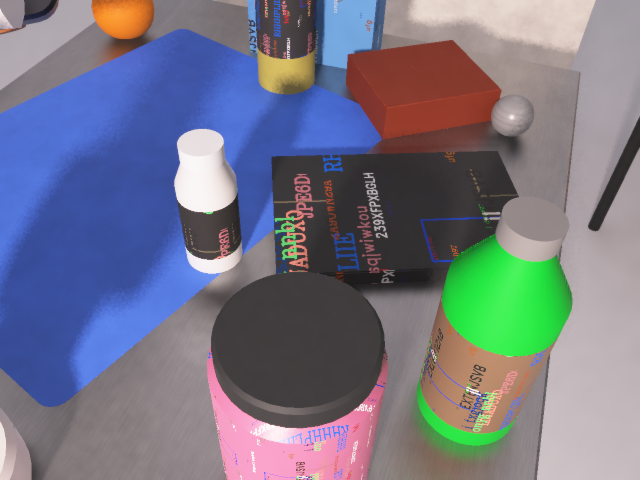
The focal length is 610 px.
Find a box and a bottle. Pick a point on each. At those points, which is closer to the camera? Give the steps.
Box: at (420, 88), depth ≈ 58.6 cm
Bottle: at (496, 324), depth ≈ 29.2 cm
Comparison: 29.2 < 58.6
Closer to the camera: bottle
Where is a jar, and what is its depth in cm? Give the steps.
Position in the image: (297, 379)
Edge pixels: (208, 376), (386, 376)
Span in pixels = 386 - 208 = 178 px
Real span ≈ 8.0 cm
Distance = focal length × real span / span in pixels = 610 × 8.0 / 178 = 27.4 cm
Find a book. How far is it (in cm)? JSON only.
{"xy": [385, 212], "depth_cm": 49.4}
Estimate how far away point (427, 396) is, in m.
0.368
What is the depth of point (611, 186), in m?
1.442
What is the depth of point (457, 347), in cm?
31.8
